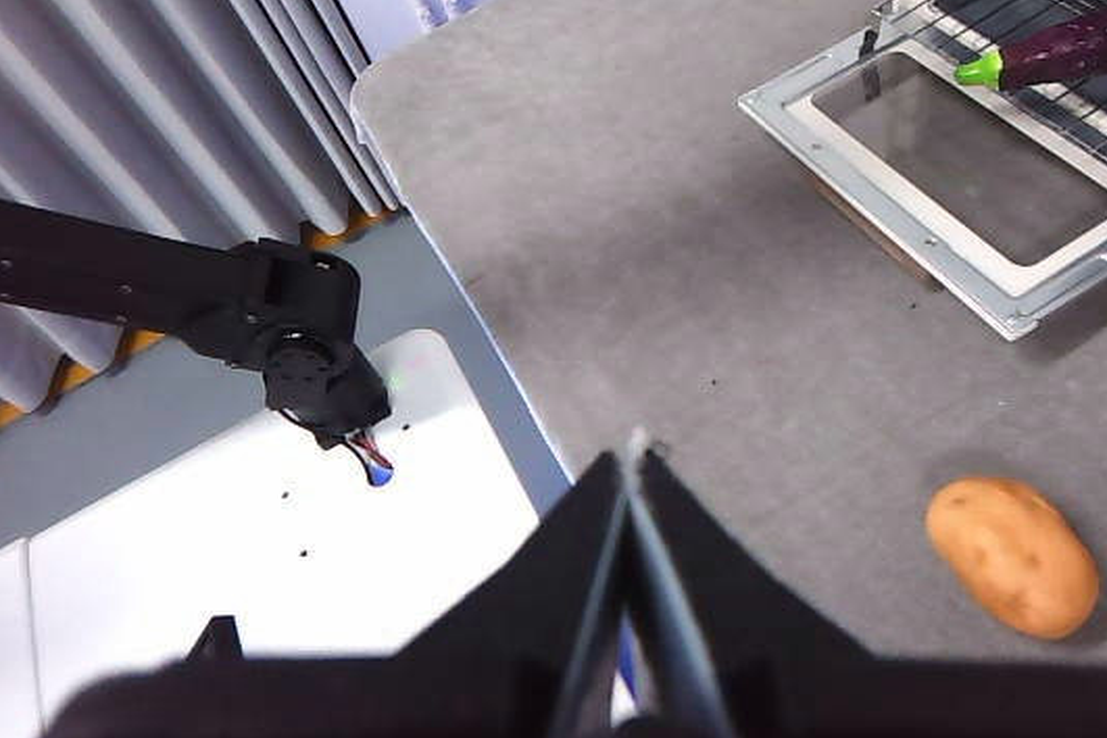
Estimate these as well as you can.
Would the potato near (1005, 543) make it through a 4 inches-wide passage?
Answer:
Yes
